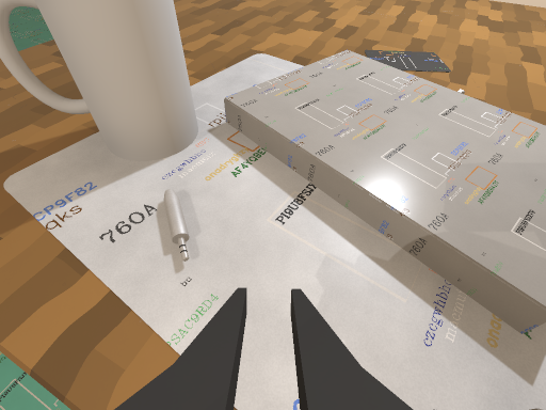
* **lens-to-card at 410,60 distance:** 33.1 cm.
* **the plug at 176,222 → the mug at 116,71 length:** 8.9 cm.
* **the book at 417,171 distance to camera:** 17.0 cm.
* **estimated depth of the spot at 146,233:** 16.2 cm.
